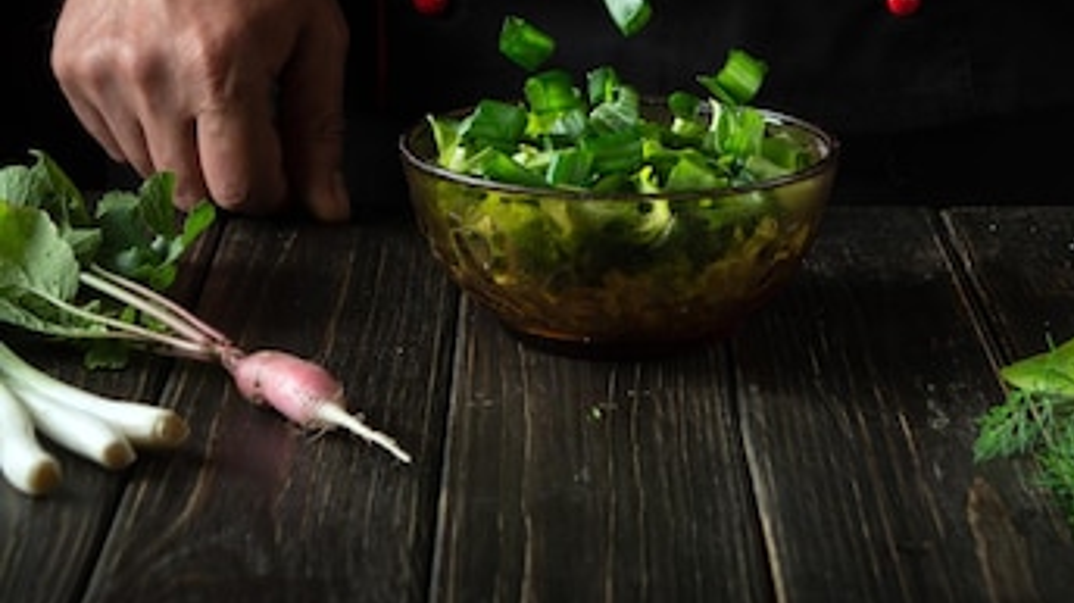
How far into the scene is the spot at (x=110, y=110), counting from the camera (metres)?
Answer:
Around 1.52 m.
Depth reading at the radish @ (x=245, y=370) (metres)?
Answer:
Around 1.26 m.
Say which is more distant from the camera: the spot at (x=279, y=54) or the spot at (x=401, y=517).
Answer:
The spot at (x=279, y=54).
